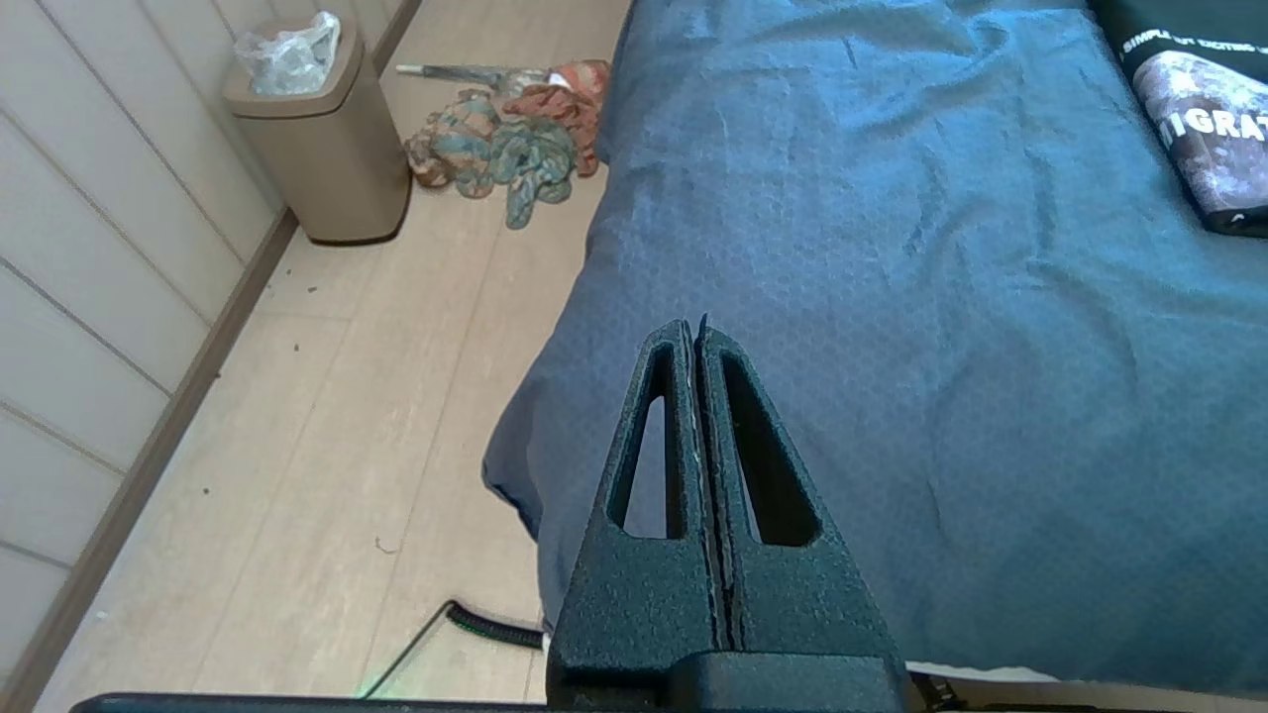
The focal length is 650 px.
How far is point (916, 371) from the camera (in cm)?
31.2
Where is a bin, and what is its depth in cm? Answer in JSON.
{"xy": [323, 137], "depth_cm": 99.6}
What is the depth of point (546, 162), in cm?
123.6
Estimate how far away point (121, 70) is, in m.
0.845
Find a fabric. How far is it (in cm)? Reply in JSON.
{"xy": [896, 194], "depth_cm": 36.0}
